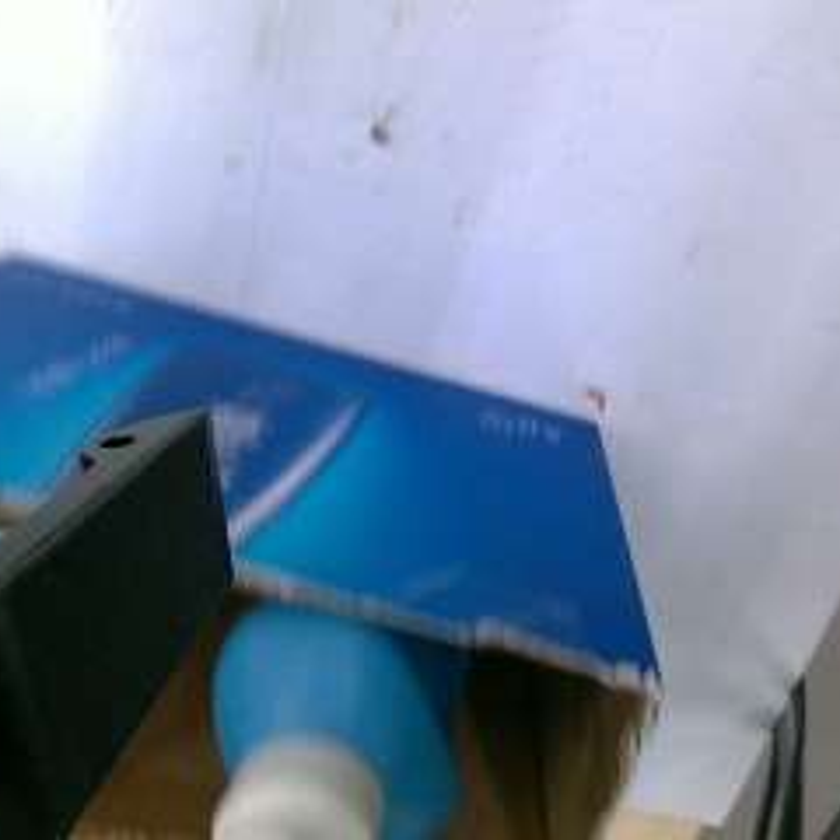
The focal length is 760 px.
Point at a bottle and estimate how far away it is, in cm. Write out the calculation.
Pixel: (334, 691)
Edge pixels: (218, 721), (449, 721)
Size in the image = 449 - 218 = 231 px
True size: about 5.3 cm
Distance from the camera = focal length * true size / size in the image = 760 * 5.3 / 231 = 17.4 cm
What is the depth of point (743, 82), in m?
0.28
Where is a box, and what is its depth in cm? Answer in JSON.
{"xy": [421, 512], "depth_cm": 20.9}
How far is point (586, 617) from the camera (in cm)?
18.8
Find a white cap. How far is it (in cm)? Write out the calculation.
Pixel: (302, 796)
Edge pixels: (229, 789), (379, 789)
Size in the image = 379 - 229 = 150 px
True size: about 3.0 cm
Distance from the camera = focal length * true size / size in the image = 760 * 3.0 / 150 = 15.2 cm
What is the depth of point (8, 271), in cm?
27.9
